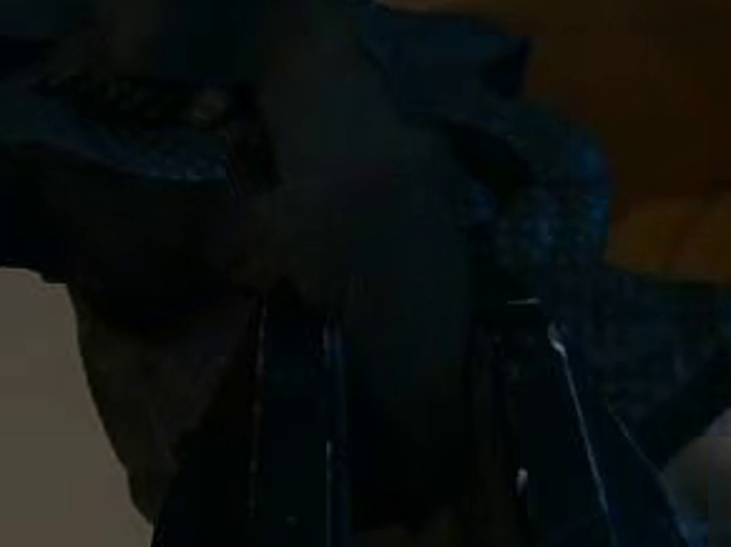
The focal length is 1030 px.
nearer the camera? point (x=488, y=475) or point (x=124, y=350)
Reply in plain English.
The nearer to the camera, of point (x=488, y=475) and point (x=124, y=350), is point (x=488, y=475).
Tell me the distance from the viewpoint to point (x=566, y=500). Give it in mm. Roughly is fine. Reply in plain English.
Point (x=566, y=500) sits 76 millimetres from the camera.
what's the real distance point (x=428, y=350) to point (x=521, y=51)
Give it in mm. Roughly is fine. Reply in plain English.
The vector from point (x=428, y=350) to point (x=521, y=51) has a length of 59 millimetres.
